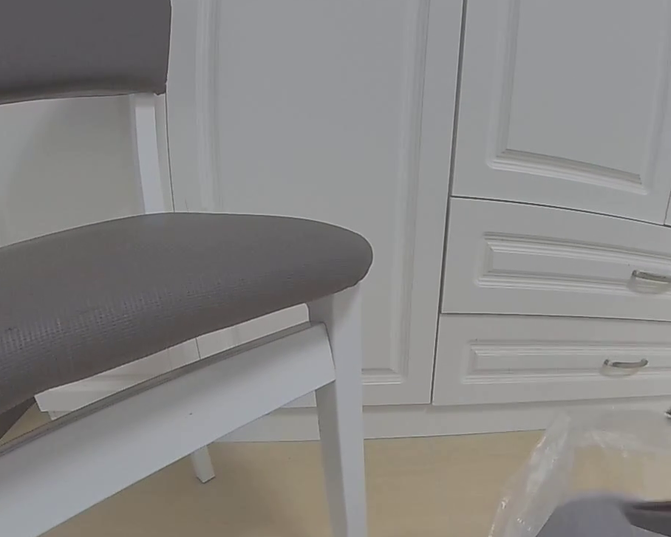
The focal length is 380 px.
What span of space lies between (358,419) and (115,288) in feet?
0.618

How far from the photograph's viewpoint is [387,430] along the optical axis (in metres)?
0.671

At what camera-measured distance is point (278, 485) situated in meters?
0.576

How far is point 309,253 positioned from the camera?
0.648ft

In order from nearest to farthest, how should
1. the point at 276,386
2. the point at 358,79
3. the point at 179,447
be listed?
the point at 179,447
the point at 276,386
the point at 358,79

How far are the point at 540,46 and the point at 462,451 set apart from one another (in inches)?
27.12

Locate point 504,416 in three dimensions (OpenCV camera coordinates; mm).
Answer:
(324, 277, 652)

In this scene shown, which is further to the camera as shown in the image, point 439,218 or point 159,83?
point 439,218

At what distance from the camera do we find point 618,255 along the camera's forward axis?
0.549 m

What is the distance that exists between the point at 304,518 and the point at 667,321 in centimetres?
76.7

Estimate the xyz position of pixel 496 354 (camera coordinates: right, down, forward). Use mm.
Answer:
(277, 140, 614)

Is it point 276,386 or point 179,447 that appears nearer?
point 179,447

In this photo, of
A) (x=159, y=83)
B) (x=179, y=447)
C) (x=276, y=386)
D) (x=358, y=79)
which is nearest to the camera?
(x=179, y=447)

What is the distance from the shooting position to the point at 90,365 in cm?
12.7

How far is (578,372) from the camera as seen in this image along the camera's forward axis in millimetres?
615

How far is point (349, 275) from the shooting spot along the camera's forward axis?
0.684 feet

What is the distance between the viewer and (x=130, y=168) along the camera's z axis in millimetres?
563

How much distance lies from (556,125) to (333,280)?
0.505m

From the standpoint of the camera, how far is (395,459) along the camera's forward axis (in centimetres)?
61.9

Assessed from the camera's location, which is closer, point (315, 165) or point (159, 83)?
point (159, 83)

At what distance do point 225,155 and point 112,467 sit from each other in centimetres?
48.1

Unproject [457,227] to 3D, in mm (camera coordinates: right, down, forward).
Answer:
(177, -67, 564)

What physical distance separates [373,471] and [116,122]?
2.237 ft
